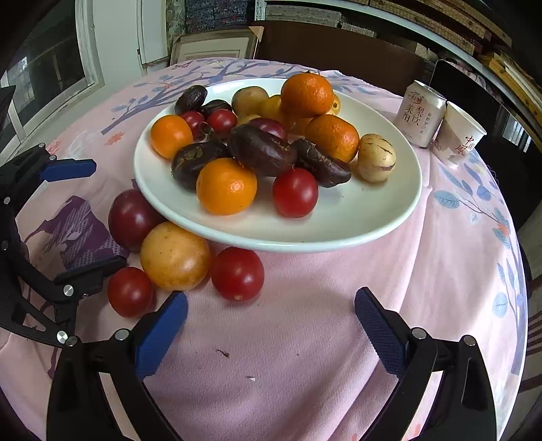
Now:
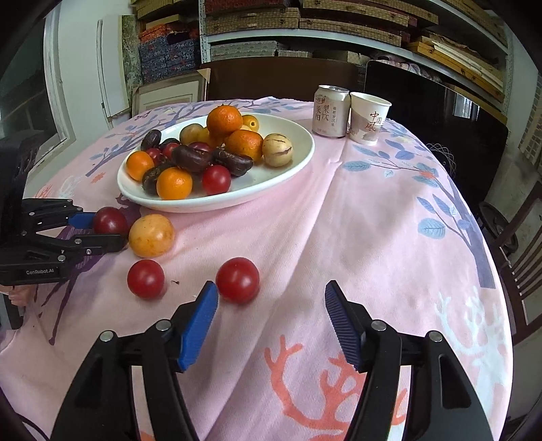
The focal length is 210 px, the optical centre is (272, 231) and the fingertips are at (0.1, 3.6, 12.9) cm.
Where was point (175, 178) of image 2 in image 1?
[232, 180]
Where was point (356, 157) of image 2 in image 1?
[445, 186]
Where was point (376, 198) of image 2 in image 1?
[465, 256]
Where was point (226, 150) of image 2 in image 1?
[316, 148]
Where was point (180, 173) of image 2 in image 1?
[240, 172]
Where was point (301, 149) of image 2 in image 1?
[410, 170]
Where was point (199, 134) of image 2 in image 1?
[263, 103]
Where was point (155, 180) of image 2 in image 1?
[194, 170]
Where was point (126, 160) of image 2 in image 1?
[152, 125]
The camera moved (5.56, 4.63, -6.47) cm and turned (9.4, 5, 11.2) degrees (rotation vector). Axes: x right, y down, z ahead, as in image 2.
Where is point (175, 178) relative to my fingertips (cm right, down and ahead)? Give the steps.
Same point in image 1: (232, 180)
Lens distortion: too large to triangulate
Depth by eye ≈ 17.8 cm
Right of the camera ≈ -9.1 cm
Down from the camera ≈ -5.0 cm
From the fingertips = (right, down, depth) − fingertips = (-9.1, -5.0, 17.8) − (0.1, 3.6, 12.9) = (-9.2, -8.6, 4.9) cm
If I closed now, would that point be between the fingertips? no
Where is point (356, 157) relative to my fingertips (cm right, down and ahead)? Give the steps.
Same point in image 1: (445, 186)
Lens distortion: too large to triangulate
Depth by eye ≈ 27.1 cm
Right of the camera ≈ 12.1 cm
Down from the camera ≈ -10.6 cm
From the fingertips = (right, down, depth) − fingertips = (12.1, -10.6, 27.1) − (0.1, 3.6, 12.9) = (12.0, -14.2, 14.2) cm
If I closed now, would that point be between the fingertips? no
